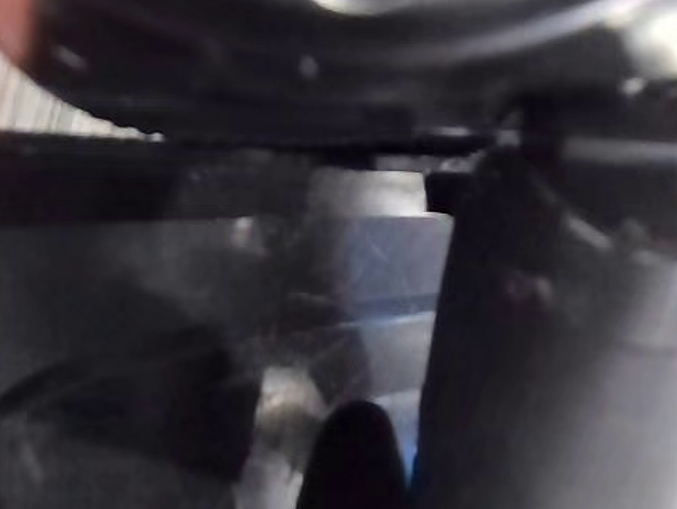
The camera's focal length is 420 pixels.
Q: Give the depth of the point at (591, 139) relative to the camera.
A: about 4.7 cm
Q: What depth does the camera see the point at (143, 207) at?
A: about 10.6 cm
Q: What is the true 3D distance from the point at (670, 108) to the point at (472, 143)?
A: about 2.2 cm
Q: please estimate depth for the point at (472, 143)
A: about 5.5 cm
Q: what's the real distance the point at (143, 207) to the point at (45, 424)
A: about 5.1 cm
Q: How far is the point at (45, 424) from me, looking through this camera?
A: about 9.3 cm
Q: From the camera's point of view, which is nearer: the point at (123, 303) or the point at (443, 407)?
A: the point at (443, 407)
Q: Tell me how far into the scene the point at (670, 108) sits, measured from the camera.
A: about 4.5 cm
